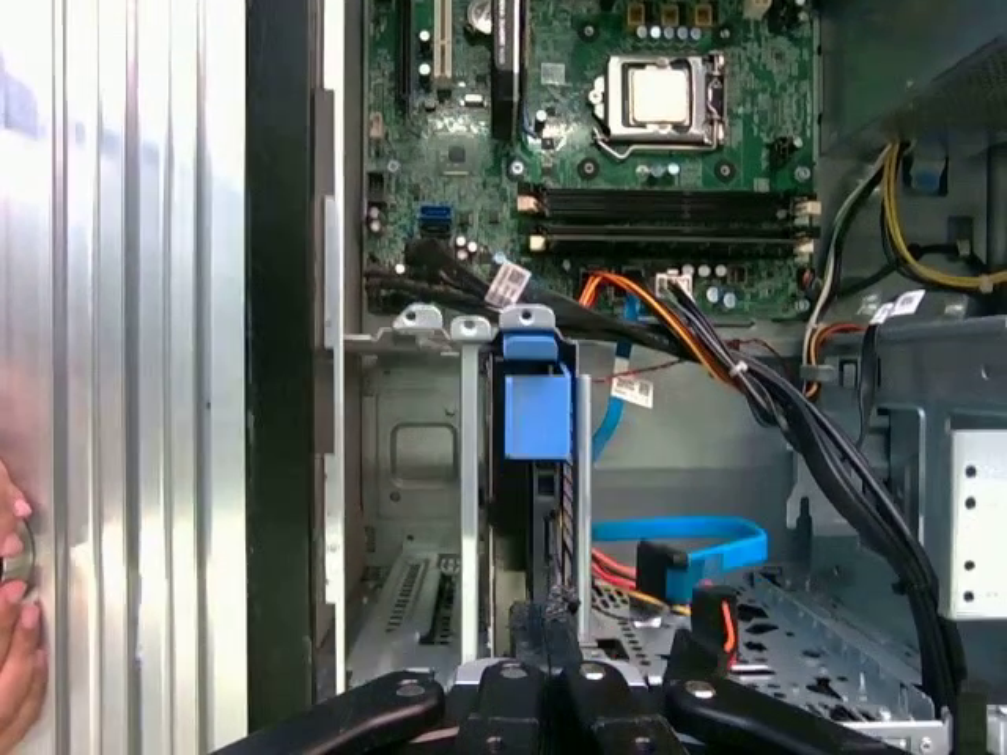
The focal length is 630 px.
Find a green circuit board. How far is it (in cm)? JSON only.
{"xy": [435, 153], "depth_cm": 33.2}
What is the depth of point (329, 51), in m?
0.18
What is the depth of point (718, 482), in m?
0.36
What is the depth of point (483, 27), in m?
0.33
